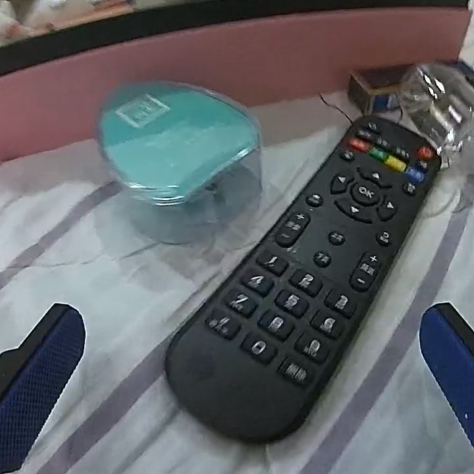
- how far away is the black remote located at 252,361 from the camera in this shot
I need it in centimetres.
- 10.9 centimetres
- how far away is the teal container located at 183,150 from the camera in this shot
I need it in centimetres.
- 14.1 centimetres
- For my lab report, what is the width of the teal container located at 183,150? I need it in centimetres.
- 5.3 centimetres
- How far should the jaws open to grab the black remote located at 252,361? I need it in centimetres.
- 4.2 centimetres
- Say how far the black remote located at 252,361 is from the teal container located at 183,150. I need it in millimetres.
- 74 millimetres
